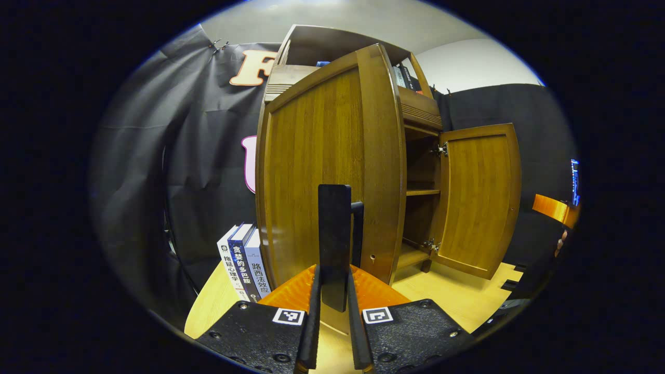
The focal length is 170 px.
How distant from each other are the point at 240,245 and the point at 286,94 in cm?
35.5

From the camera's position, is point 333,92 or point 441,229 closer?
point 333,92

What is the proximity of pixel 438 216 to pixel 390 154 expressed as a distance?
19.46 inches

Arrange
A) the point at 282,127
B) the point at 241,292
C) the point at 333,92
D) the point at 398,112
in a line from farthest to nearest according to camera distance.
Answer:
the point at 241,292 > the point at 282,127 > the point at 333,92 > the point at 398,112

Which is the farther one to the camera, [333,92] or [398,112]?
[333,92]

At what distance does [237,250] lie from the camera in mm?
303

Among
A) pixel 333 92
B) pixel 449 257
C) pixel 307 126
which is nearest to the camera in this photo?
pixel 333 92

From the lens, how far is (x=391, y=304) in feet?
0.224

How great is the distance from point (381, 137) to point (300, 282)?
5.65 inches

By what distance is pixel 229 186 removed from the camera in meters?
0.609

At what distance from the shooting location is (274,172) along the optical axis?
28.3 cm

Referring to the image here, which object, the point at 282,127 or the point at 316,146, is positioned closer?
the point at 316,146

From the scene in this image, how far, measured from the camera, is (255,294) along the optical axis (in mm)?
324

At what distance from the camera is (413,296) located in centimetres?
36.5

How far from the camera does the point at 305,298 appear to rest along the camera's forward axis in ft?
0.265

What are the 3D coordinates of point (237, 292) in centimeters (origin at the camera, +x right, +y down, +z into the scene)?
(-25.7, 31.8, 32.1)

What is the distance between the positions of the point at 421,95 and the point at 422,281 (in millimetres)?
732

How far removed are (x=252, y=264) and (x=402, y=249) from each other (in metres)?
0.542

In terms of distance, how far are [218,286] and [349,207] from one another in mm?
614

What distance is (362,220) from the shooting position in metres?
0.145

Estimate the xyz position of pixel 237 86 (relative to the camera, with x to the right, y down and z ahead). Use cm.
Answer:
(-44.2, -56.7, 54.5)

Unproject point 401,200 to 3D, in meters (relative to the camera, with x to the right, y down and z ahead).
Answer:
(0.055, 0.008, 0.120)

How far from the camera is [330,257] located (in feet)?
0.384
